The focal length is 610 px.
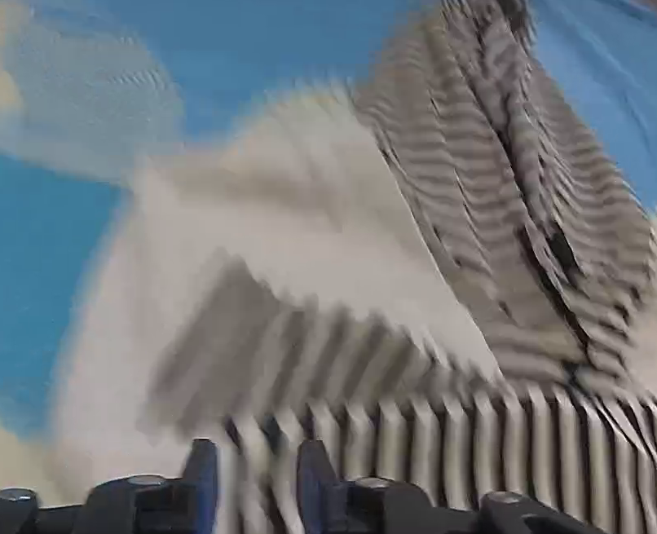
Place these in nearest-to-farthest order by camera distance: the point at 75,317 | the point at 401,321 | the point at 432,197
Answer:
the point at 75,317 → the point at 401,321 → the point at 432,197

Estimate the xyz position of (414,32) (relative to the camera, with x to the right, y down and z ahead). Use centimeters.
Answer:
(7.5, -19.6, 48.1)

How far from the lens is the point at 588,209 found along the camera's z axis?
0.411 metres

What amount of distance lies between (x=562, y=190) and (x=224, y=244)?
24.6cm

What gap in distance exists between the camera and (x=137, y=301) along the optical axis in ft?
0.868

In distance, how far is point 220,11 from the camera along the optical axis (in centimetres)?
44.5

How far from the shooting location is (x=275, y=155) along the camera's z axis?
353mm

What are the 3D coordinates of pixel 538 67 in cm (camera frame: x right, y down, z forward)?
(20.3, -19.1, 53.7)

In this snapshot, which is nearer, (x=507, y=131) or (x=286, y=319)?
(x=286, y=319)

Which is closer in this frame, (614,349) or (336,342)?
(336,342)

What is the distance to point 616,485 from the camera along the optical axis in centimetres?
28.3

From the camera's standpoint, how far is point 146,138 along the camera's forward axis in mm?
338

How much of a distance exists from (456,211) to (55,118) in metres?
0.246

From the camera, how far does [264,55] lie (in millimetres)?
425

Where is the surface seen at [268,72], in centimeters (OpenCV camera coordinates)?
(-4.0, -13.8, 41.3)

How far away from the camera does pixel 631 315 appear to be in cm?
36.9

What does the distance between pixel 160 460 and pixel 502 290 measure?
21.1cm

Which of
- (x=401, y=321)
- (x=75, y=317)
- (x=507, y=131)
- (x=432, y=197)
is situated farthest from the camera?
(x=507, y=131)

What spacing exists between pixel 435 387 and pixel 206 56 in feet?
0.890

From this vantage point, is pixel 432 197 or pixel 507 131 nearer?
pixel 432 197

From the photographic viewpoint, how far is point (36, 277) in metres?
0.263

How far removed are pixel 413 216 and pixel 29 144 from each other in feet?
0.725

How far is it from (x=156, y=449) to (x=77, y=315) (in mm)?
75
